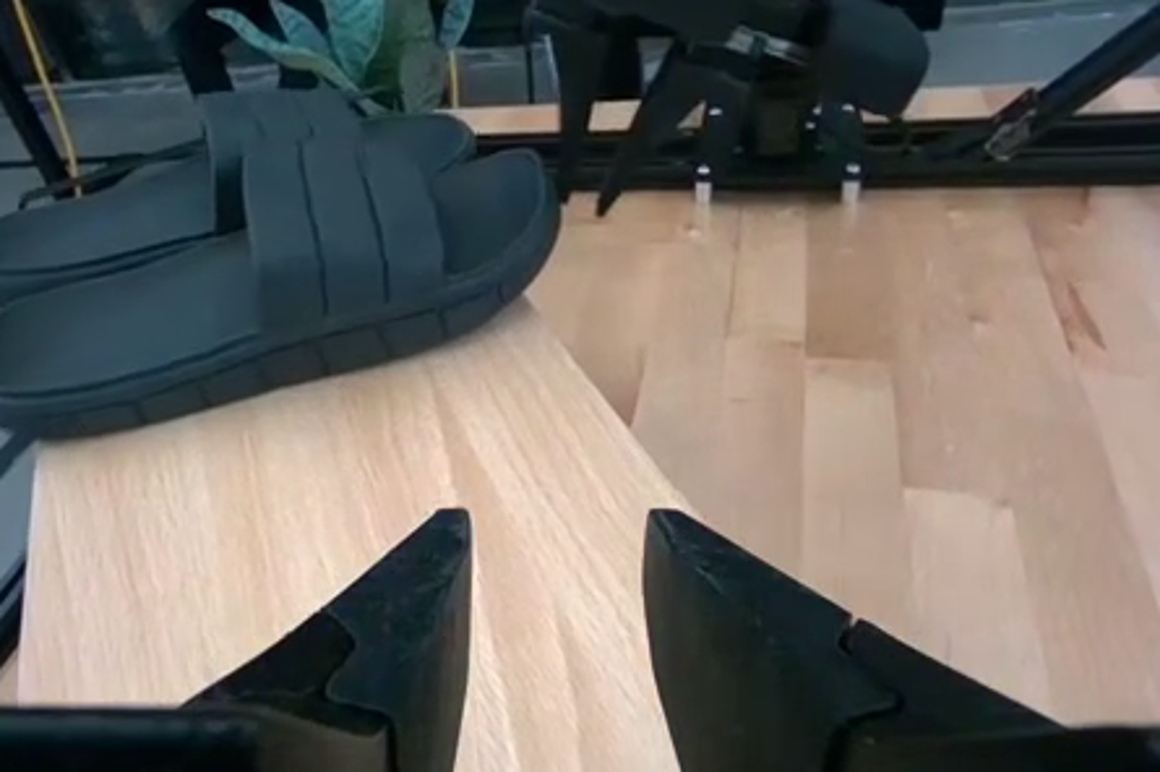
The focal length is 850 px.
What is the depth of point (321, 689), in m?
0.062
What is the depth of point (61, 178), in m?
2.753
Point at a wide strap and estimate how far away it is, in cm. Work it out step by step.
Location: (340, 212)
Edge pixels: (252, 240), (434, 210)
Span in pixels = √((434 - 252)² + (240 - 210)²) = 184 px
Actual span ≈ 6.6 cm
Distance from the camera = focal length × actual span / span in pixels = 850 × 6.6 / 184 = 30.5 cm
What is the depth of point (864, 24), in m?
0.294
